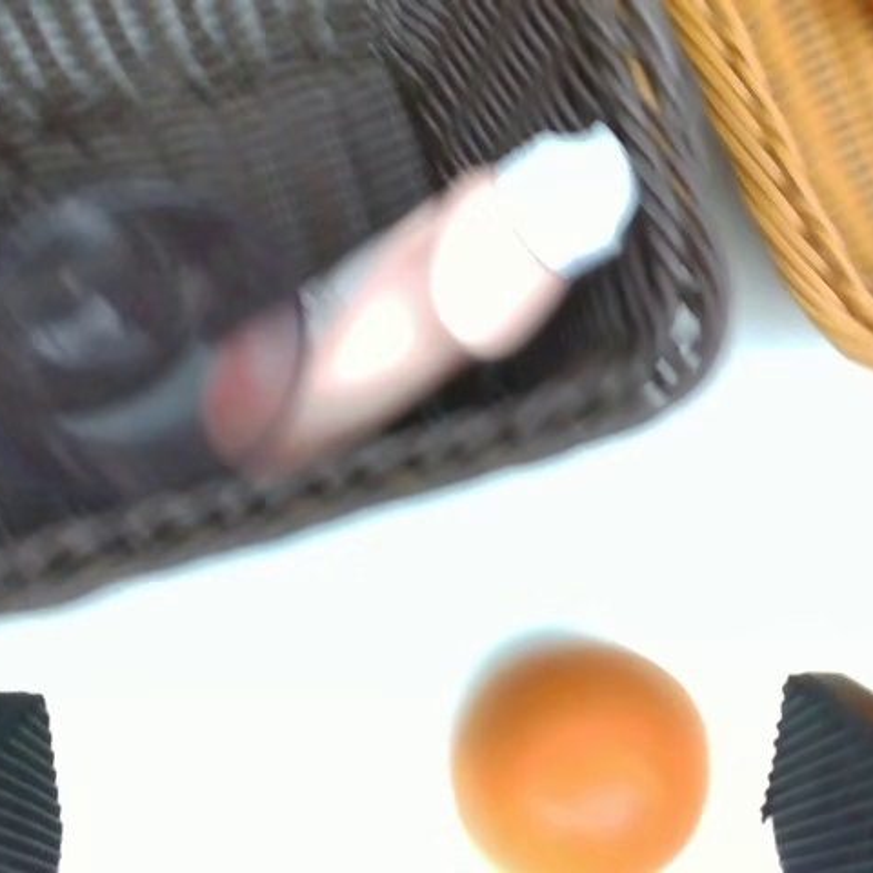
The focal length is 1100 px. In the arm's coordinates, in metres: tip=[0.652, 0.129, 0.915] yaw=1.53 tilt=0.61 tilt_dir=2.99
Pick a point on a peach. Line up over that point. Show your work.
Peach: pixel (581, 750)
Going straight down, the gripper lands at: (355, 686)
Error right in the image ~ 0.050 m
Error up in the image ~ -0.014 m
Image right, in the arm's axes = (cos(yaw), sin(yaw)) = (cos(1.53), sin(1.53)) = (0.041, 0.999)
Image up, in the arm's axes = (-sin(yaw), cos(yaw)) = (-0.999, 0.041)
Move = error right * image right + error up * image up = 0.050 * (0.041, 0.999) + (-0.014) * (-0.999, 0.041) = (0.016, 0.049) m
Goal = tip + move = (0.652, 0.129) + (0.016, 0.049) = (0.668, 0.178) m
Length of the move = sqrt(0.016**2 + 0.049**2) = 0.052 m
Lined up already (within 0.02 m)? 0.052 >= 0.02, so no
